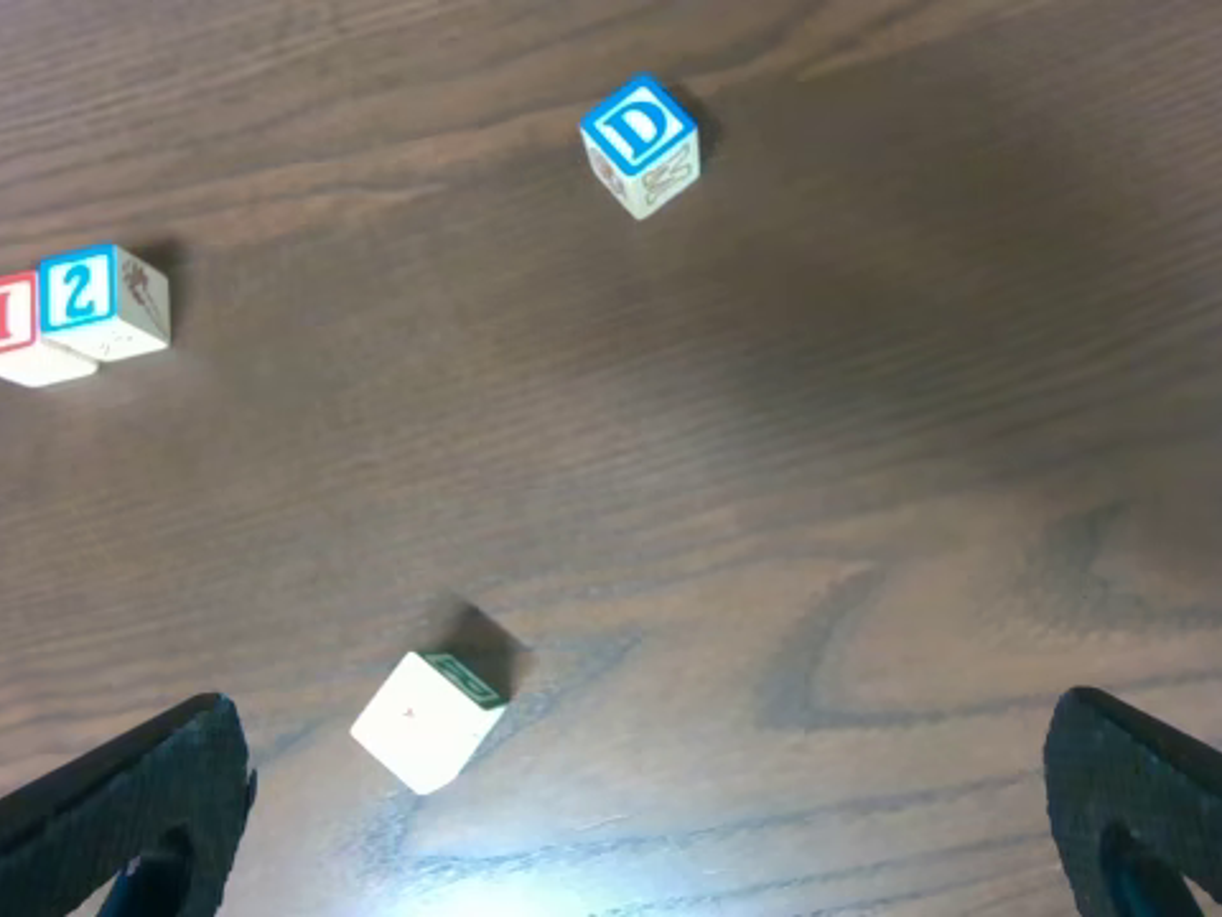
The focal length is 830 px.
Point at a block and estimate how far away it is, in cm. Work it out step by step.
Pixel: (637, 131)
Edge pixels: (608, 100), (679, 191)
Size in pixels = sqrt((679 - 608)^2 + (191 - 100)^2) = 115 px
True size: about 3.9 cm
Distance = focal length * true size / size in pixels = 830 * 3.9 / 115 = 28.1 cm
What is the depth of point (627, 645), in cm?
27.1
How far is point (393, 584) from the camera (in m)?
0.284
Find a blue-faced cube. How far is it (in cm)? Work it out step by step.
Pixel: (108, 296)
Edge pixels: (102, 245), (107, 360)
Size in pixels = sqrt((107 - 102)^2 + (360 - 245)^2) = 115 px
True size: about 4.2 cm
Distance = focal length * true size / size in pixels = 830 * 4.2 / 115 = 30.3 cm
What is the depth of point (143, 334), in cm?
30.1
